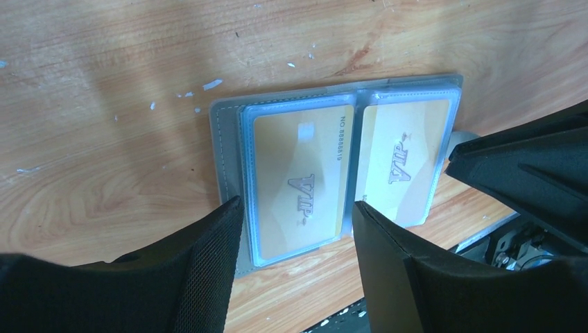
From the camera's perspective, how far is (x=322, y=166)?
0.159 m

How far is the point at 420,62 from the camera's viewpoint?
0.175 m

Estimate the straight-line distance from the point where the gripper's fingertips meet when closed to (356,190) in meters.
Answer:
0.044

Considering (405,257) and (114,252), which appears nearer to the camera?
(405,257)

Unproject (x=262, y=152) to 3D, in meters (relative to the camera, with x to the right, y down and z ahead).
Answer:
(-0.018, -0.008, 0.142)

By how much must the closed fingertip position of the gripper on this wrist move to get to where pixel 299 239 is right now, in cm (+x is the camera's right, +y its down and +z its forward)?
(0.1, 2.3, 2.7)

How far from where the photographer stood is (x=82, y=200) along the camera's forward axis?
13.0 cm

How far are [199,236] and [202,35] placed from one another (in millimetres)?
81

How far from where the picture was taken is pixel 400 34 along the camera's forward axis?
0.161 metres

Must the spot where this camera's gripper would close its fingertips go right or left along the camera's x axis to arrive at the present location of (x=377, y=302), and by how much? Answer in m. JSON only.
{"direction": "right", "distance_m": 0.028}

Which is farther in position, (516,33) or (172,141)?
(516,33)

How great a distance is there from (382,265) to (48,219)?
0.454ft

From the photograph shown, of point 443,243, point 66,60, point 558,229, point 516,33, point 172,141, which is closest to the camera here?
point 66,60

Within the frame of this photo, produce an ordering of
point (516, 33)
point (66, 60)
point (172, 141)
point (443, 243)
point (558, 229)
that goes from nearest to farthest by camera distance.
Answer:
point (66, 60) < point (172, 141) < point (558, 229) < point (516, 33) < point (443, 243)

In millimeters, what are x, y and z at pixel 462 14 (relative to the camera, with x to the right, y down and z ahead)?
(96, -91, 174)

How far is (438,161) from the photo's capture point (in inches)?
7.61

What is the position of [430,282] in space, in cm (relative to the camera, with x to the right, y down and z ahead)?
(2.7, 2.4, 6.2)

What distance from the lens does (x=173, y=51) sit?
12.0 centimetres

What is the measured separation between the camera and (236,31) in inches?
4.97

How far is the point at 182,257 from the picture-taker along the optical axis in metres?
0.078

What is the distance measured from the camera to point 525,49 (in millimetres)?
211

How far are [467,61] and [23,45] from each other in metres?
0.223

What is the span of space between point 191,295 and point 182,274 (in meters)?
0.010

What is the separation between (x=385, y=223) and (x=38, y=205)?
14.1cm

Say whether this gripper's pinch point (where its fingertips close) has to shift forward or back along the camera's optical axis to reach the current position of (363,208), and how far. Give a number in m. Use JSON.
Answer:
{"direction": "back", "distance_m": 0.018}

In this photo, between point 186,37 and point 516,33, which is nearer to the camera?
point 186,37

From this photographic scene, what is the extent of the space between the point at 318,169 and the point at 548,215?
0.129 metres
